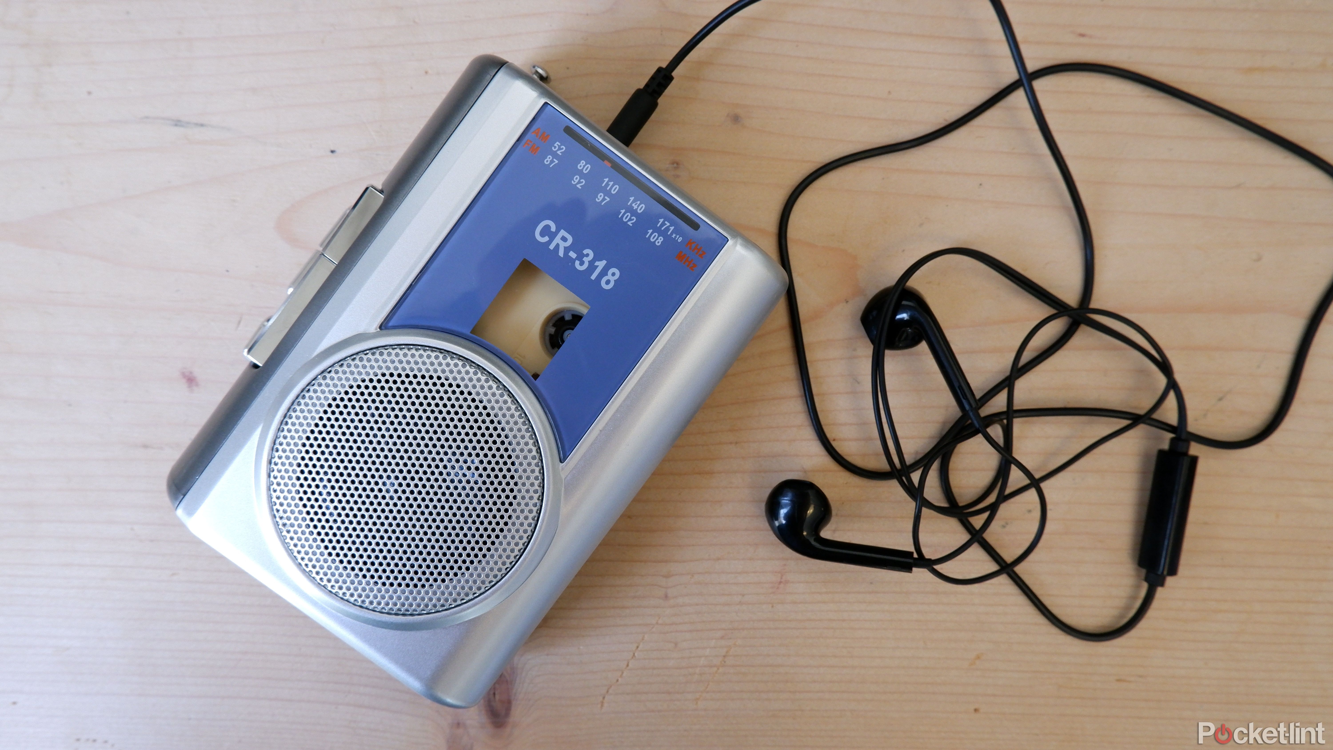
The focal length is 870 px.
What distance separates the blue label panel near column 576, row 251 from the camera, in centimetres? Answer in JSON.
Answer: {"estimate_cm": 18.8}
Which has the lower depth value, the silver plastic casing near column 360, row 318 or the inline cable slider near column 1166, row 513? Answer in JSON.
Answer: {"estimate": "silver plastic casing"}
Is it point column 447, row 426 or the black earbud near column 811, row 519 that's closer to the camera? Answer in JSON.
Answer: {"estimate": "point column 447, row 426"}
